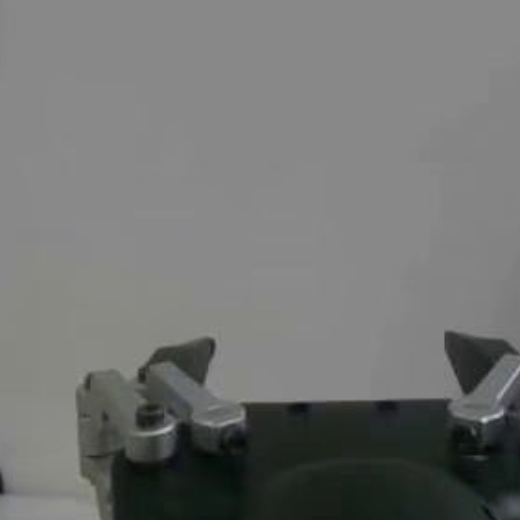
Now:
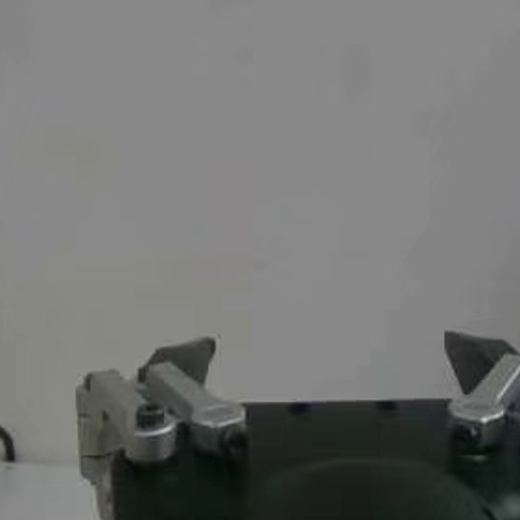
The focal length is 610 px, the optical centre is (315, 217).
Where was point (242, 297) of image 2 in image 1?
[235, 325]
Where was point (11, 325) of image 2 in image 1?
[2, 355]
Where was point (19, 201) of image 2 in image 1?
[10, 230]
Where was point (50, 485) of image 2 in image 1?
out of view
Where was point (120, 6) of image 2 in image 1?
[111, 32]
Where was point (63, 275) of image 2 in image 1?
[54, 304]
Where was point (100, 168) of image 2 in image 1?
[91, 196]
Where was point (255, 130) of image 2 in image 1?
[247, 155]
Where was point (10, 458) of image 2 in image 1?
out of view
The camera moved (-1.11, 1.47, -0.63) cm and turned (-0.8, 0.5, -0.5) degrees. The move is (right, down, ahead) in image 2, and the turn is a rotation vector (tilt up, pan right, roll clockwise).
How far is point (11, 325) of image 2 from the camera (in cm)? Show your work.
In image 1: (2, 355)
Lens distortion: small
Without the rotation = (2, 355) rotated by (0.8, -0.5, 0.5) degrees = (-5, 344)
Shift in y = 344 - 325 = 19 px
Pixels from centre = 344 - 217 = 127 px
Depth = (focal length * move down - pixels from centre * move ahead) / shift = (610 * 1.47 - 127 * (-0.63)) / 19 = (896.7 - (-80.01)) / 19 = 976.71 / 19 = 51.4 cm
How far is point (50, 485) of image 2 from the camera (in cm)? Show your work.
In image 1: out of view, so can't triangulate
Depth by eye ≈ 47.1 cm
